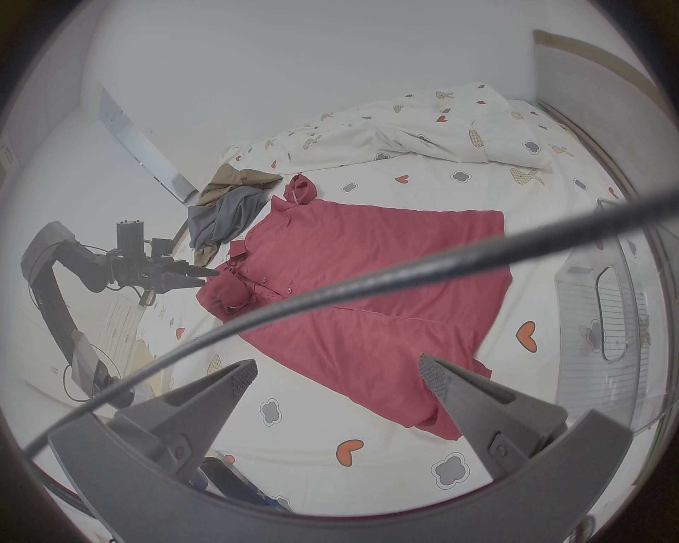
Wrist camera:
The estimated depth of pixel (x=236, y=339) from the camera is 354 mm.
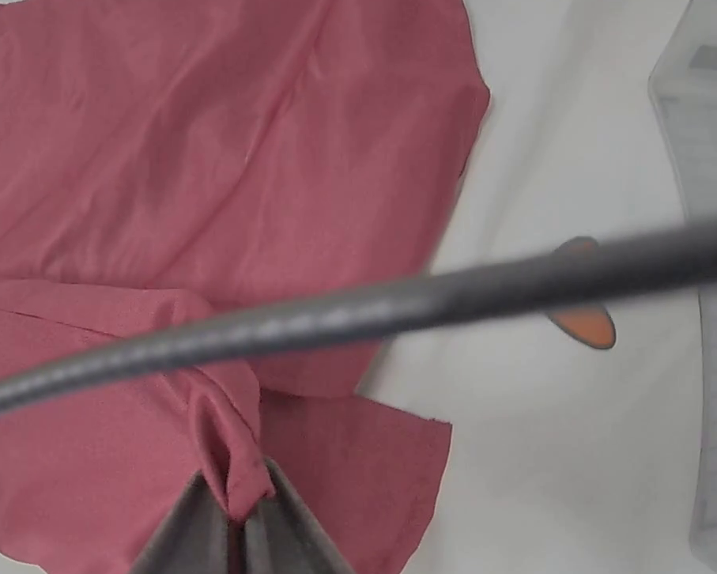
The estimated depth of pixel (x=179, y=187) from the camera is 166 mm.
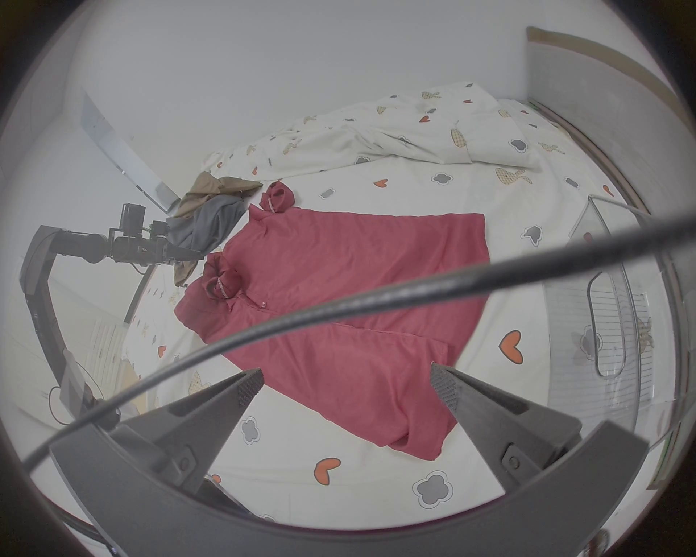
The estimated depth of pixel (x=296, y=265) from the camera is 366 mm.
